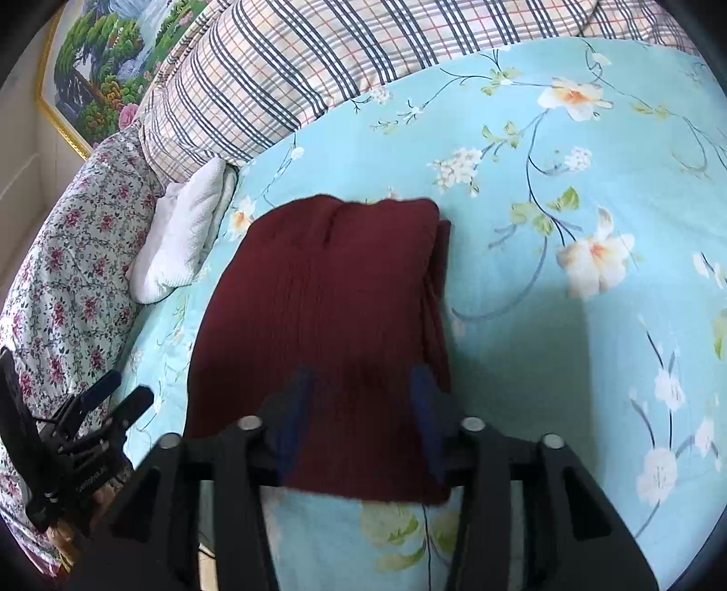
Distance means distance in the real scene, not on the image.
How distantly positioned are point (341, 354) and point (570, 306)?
143 millimetres

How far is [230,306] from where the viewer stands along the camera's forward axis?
0.750ft

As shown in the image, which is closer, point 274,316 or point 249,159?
point 274,316

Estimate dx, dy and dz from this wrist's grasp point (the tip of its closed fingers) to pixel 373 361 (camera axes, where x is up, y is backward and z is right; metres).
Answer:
(0.002, -0.025, 0.006)

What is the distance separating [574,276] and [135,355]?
0.756 m

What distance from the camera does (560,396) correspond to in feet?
0.375

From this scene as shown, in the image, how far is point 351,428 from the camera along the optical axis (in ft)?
0.460

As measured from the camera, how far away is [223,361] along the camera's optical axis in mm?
202

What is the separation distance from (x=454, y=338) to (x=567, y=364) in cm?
8.1

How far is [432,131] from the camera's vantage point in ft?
0.986

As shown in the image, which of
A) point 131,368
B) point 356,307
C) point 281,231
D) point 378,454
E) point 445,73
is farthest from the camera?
point 131,368

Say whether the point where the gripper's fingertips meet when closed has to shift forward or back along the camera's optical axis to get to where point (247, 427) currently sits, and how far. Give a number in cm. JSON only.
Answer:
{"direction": "back", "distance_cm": 5.3}

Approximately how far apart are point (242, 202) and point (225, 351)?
0.391m

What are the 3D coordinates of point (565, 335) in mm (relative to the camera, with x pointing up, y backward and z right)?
(-21, -128, 117)

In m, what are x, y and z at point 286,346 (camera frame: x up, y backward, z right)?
(-0.032, -0.183, -0.050)

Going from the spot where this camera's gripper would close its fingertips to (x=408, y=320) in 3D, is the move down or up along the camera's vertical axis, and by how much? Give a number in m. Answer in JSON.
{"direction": "up", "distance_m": 0.024}

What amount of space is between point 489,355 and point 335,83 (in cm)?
48.8

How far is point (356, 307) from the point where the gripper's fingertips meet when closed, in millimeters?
57

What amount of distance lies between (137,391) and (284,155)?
1.559ft

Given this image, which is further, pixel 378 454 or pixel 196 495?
pixel 378 454

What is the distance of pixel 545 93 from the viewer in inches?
8.39

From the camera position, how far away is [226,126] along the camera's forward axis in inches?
18.34

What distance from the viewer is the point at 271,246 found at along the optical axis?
0.252 m

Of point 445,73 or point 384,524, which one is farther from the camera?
point 445,73

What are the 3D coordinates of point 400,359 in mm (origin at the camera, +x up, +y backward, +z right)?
(-33, -149, 22)

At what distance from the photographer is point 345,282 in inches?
7.54

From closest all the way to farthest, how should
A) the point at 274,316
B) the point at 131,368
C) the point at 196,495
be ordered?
the point at 196,495 < the point at 274,316 < the point at 131,368
